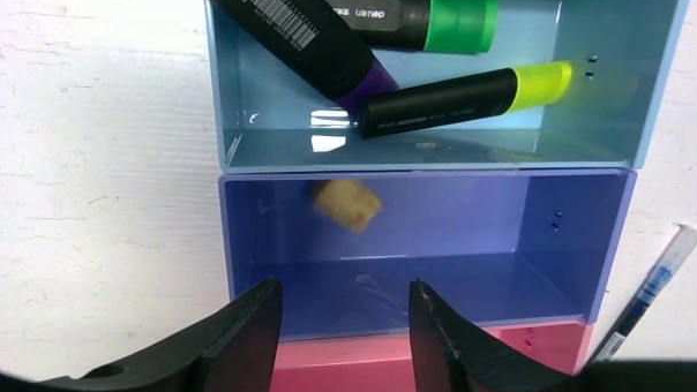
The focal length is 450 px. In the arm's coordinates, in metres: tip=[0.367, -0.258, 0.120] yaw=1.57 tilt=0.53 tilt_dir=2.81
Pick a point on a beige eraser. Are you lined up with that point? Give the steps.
Beige eraser: at (349, 201)
Spot straight below the gripper: (316, 203)
Error right in the picture ~ 0.017 m
Error up in the picture ~ 0.001 m
Picture right, in the arm's axes = (cos(yaw), sin(yaw)) = (cos(1.57), sin(1.57)) = (0.001, 1.000)
Picture up, in the arm's axes = (-sin(yaw), cos(yaw)) = (-1.000, 0.001)
Move = error right * picture right + error up * picture up = 0.017 * (0.001, 1.000) + 0.001 * (-1.000, 0.001) = (-0.001, 0.017) m
Target = tip + move = (0.367, -0.258) + (-0.001, 0.017) = (0.366, -0.241) m
Length of the move = sqrt((-0.001)**2 + 0.017**2) = 0.017 m
Lined up (within 0.02 m)? 0.017 < 0.02, so yes
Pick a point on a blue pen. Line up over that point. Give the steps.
Blue pen: at (684, 241)
Spot straight below the gripper: (316, 203)
Error right in the picture ~ 0.240 m
Error up in the picture ~ -0.041 m
Picture right, in the arm's axes = (cos(yaw), sin(yaw)) = (cos(1.57), sin(1.57)) = (0.001, 1.000)
Picture up, in the arm's axes = (-sin(yaw), cos(yaw)) = (-1.000, 0.001)
Move = error right * picture right + error up * picture up = 0.240 * (0.001, 1.000) + (-0.041) * (-1.000, 0.001) = (0.041, 0.240) m
Target = tip + move = (0.367, -0.258) + (0.041, 0.240) = (0.408, -0.018) m
Length of the move = sqrt(0.041**2 + 0.240**2) = 0.243 m
Lined up before the move (within 0.02 m)? 0.243 >= 0.02, so no
